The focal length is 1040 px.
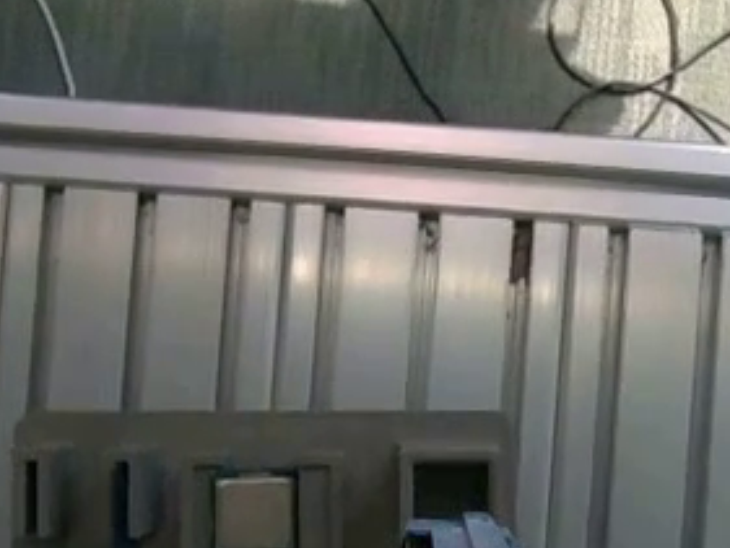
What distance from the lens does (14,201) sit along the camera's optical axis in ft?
1.48

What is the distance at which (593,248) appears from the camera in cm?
43.5

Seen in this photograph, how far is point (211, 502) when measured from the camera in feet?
1.35

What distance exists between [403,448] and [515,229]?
4.20 inches

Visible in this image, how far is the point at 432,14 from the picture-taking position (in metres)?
1.32

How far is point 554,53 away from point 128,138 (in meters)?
0.95

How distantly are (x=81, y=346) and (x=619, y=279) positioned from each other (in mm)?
230

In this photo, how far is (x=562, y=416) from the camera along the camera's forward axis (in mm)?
427

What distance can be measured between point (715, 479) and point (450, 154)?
176 millimetres

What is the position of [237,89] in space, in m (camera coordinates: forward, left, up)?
(1.323, 0.157, 0.227)

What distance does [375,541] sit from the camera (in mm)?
413

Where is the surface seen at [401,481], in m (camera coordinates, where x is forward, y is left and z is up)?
(0.389, -0.014, -0.080)

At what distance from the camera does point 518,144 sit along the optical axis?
1.443ft

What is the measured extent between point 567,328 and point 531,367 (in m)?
0.02

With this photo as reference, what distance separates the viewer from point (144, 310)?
0.45 m

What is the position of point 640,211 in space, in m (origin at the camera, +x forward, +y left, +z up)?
(0.436, -0.117, 0.026)

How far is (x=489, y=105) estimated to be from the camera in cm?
130.5

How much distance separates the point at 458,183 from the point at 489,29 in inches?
36.31
